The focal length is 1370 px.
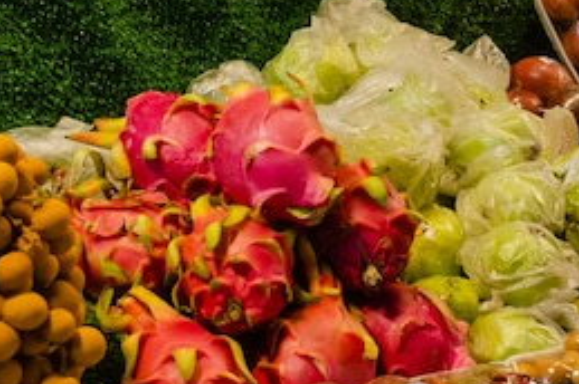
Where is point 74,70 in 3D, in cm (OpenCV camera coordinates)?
(-35, -20, 223)

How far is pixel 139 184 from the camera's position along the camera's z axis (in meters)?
1.87

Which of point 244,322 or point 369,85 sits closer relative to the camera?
point 244,322

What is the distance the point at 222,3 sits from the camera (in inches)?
93.2

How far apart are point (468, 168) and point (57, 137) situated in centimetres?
65

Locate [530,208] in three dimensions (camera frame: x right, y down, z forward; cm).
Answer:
(36, 3, 205)

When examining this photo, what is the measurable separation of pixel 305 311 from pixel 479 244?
479mm

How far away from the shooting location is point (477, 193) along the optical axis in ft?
6.98

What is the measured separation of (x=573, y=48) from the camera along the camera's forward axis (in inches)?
108

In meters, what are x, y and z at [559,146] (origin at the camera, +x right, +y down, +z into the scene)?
(0.47, -0.08, 2.39)

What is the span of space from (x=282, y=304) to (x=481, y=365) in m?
0.33

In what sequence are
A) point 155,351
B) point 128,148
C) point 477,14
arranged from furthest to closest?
point 477,14
point 128,148
point 155,351

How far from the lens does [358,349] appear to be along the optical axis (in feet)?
5.35

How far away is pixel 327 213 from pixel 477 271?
441mm

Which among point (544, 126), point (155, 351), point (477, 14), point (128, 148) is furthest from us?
point (477, 14)

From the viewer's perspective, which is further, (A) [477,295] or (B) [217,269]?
(A) [477,295]

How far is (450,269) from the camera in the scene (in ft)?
6.81

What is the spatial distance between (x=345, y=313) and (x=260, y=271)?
133 millimetres

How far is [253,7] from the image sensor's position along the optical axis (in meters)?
2.41

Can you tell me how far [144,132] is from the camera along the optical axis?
6.08 feet

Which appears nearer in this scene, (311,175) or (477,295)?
(311,175)

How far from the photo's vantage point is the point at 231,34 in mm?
2404

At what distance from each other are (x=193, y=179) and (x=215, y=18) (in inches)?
26.5
